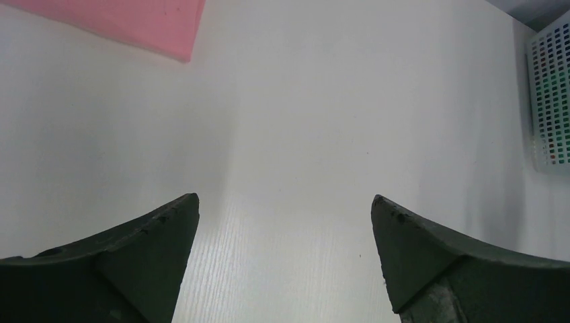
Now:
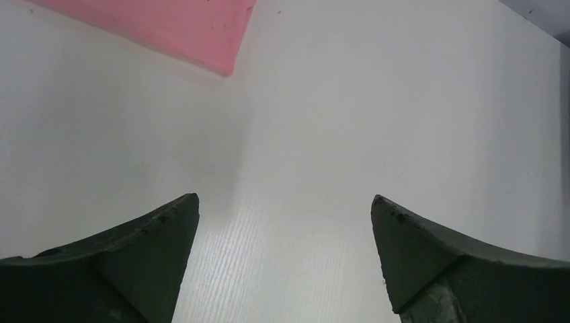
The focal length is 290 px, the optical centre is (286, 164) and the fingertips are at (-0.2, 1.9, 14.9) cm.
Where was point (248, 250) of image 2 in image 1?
[237, 249]
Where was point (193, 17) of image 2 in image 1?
[144, 2]
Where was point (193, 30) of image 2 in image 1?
[145, 15]
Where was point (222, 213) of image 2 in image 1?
[210, 214]
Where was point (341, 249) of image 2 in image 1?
[327, 244]
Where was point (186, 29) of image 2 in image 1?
[137, 14]
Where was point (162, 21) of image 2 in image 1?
[110, 7]
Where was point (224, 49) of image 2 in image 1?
[179, 33]
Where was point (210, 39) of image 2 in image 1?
[164, 24]
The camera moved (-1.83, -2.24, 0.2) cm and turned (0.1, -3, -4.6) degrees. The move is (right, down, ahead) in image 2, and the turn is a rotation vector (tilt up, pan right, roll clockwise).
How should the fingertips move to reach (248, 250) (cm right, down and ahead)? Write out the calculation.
Match in image 1: (237, 249)
Lens distortion: small
With the camera's turn undone = (237, 249) rotated by (-0.1, 3, 4.6) degrees = (246, 245)
Disparity in y = 245 - 250 = -5 px, too small to triangulate
Depth ≈ 31.1 cm
Right of the camera = (x - centre x) × depth / focal length = (248 - 286) × 31.1 / 290 = -4.1 cm
Down from the camera = (y - centre y) × depth / focal length = (250 - 164) × 31.1 / 290 = 9.2 cm
From the fingertips = (right, down, depth) - fingertips = (-4.1, 9.2, 31.1) - (-0.2, 1.9, 14.9) = (-3.9, 7.3, 16.2) cm
Is that point where the fingertips would close? no
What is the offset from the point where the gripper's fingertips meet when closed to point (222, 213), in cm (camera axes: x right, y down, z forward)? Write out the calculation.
Match in image 1: (210, 214)
Lens distortion: small
With the camera's turn undone = (210, 214) rotated by (-0.1, 3, 4.6) degrees = (222, 208)
Disparity in y = 208 - 213 = -5 px, too small to triangulate
Depth ≈ 30.4 cm
Right of the camera = (x - centre x) × depth / focal length = (222 - 286) × 30.4 / 290 = -6.7 cm
Down from the camera = (y - centre y) × depth / focal length = (213 - 164) × 30.4 / 290 = 5.1 cm
From the fingertips = (right, down, depth) - fingertips = (-6.7, 5.1, 30.4) - (-0.2, 1.9, 14.9) = (-6.5, 3.2, 15.5) cm
Is that point where the fingertips would close? no
